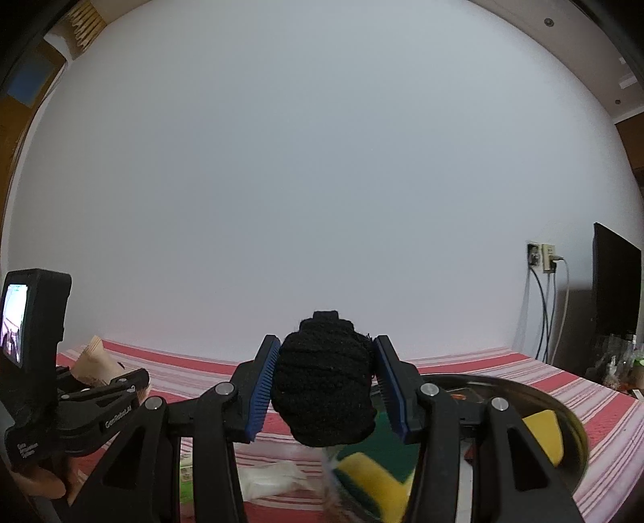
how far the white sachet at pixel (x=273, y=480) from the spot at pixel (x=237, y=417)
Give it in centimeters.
19.2cm.
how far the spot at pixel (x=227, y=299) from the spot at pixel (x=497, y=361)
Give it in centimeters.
64.3cm.
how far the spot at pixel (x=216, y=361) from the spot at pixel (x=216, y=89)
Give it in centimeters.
68.3cm.
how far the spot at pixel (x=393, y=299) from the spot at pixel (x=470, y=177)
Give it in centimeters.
38.8cm.
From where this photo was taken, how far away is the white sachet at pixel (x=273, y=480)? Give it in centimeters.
17.6cm.
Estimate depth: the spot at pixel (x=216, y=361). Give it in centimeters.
50.7cm.
